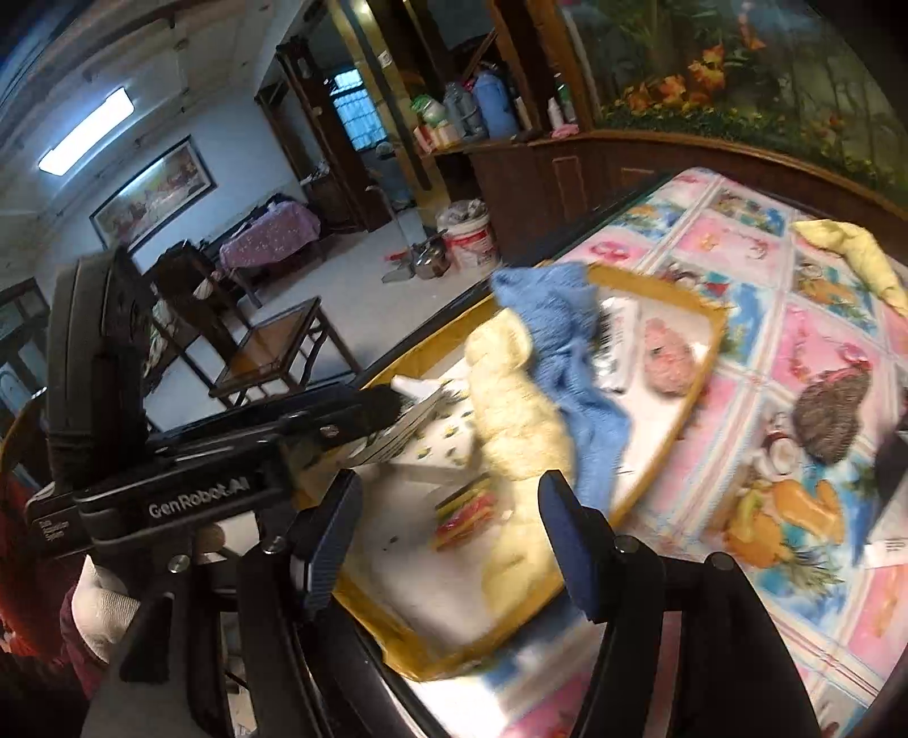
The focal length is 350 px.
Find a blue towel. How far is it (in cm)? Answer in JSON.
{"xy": [556, 303], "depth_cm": 21.0}
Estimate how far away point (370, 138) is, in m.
3.926
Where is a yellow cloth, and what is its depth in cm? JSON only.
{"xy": [525, 436], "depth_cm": 17.6}
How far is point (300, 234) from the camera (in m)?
3.060
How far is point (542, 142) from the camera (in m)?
1.146
